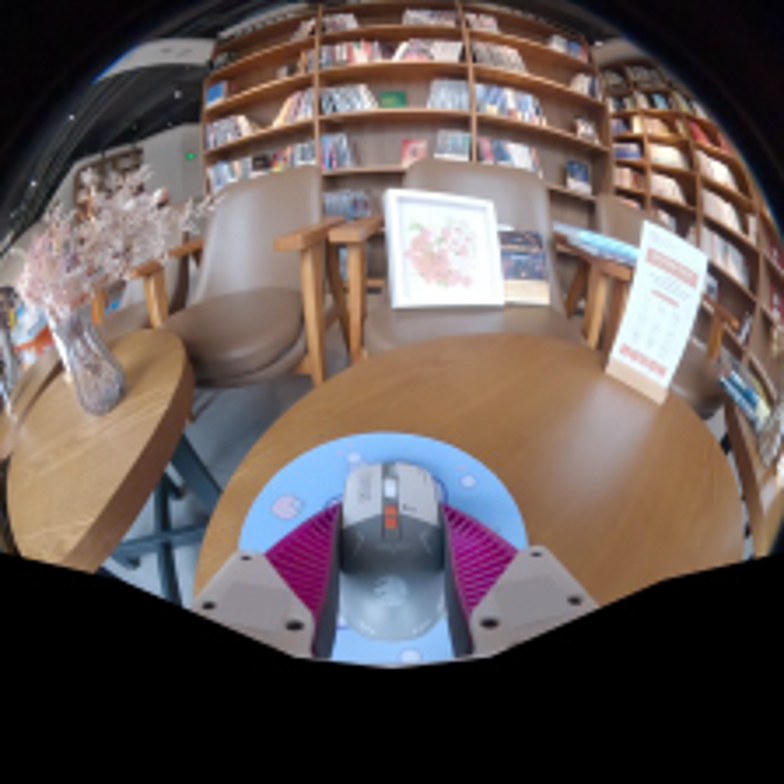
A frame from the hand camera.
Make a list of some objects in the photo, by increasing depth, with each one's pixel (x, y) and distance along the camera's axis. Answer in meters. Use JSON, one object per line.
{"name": "blue round mouse pad", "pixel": [316, 477], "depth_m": 0.229}
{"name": "white framed flower picture", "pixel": [442, 246], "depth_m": 0.674}
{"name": "brown leather chair", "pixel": [519, 197], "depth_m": 0.722}
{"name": "book", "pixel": [523, 253], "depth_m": 0.724}
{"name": "brown leather chair", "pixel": [257, 313], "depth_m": 0.727}
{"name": "book", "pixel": [575, 173], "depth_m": 1.210}
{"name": "book", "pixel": [453, 145], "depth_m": 1.213}
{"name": "book", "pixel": [414, 152], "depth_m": 1.430}

